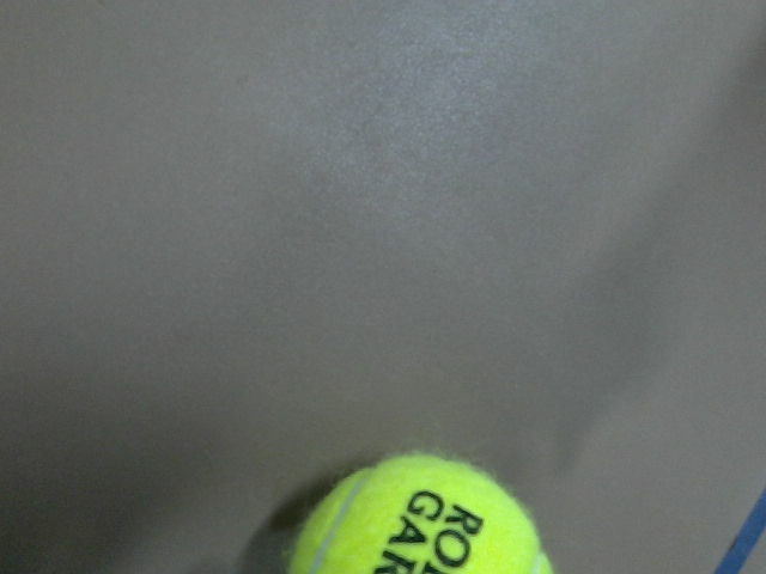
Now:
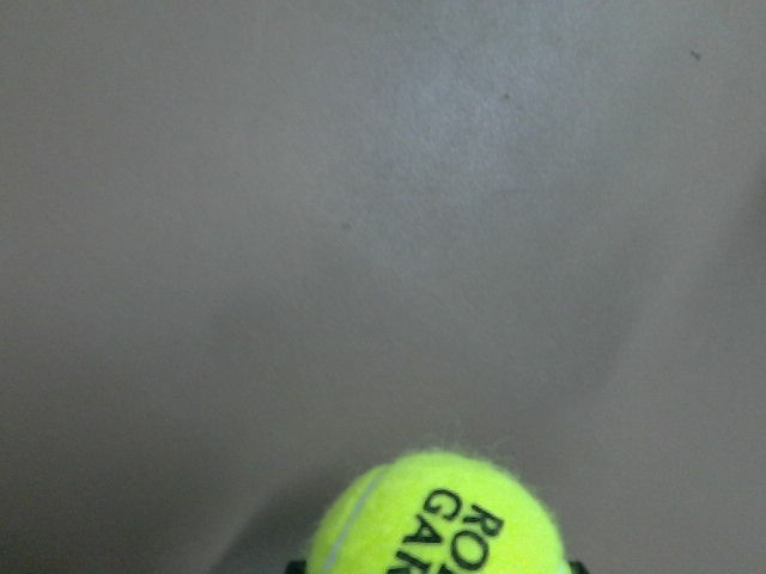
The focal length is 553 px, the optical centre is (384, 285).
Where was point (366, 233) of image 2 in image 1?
[269, 91]
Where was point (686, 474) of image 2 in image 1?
[639, 400]
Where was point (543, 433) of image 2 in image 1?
[478, 346]
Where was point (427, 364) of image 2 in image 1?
[341, 257]
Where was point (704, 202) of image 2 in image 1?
[677, 88]
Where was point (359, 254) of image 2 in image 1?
[259, 115]
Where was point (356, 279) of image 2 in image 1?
[254, 146]
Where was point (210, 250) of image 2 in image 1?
[62, 96]
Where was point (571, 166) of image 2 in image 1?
[525, 30]
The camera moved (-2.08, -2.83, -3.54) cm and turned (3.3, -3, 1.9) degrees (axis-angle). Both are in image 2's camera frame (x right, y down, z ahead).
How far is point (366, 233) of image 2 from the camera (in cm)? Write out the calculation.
Same point in image 1: (269, 91)
Lens distortion: small
Without the rotation = (269, 91) rotated by (-3.3, 3, -1.9) degrees = (295, 131)
Parallax in y = 131 - 233 = -102 px
Pixels from centre = 131 - 285 = -154 px
Depth = (focal length * move down - pixels from centre * move ahead) / parallax = (553 * (-2.83) - (-154) * (-3.54)) / (-102) = (-1564.99 - 545.16) / (-102) = -2110.15 / (-102) = 20.7 cm
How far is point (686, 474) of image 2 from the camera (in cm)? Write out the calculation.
Same point in image 1: (639, 400)
Lens distortion: small
Without the rotation = (639, 400) rotated by (-3.3, 3, -1.9) degrees = (683, 428)
Parallax in y = 428 - 474 = -46 px
Pixels from centre = 428 - 285 = 143 px
Depth = (focal length * move down - pixels from centre * move ahead) / parallax = (553 * (-2.83) - 143 * (-3.54)) / (-46) = (-1564.99 - (-506.22)) / (-46) = -1058.77 / (-46) = 23.0 cm
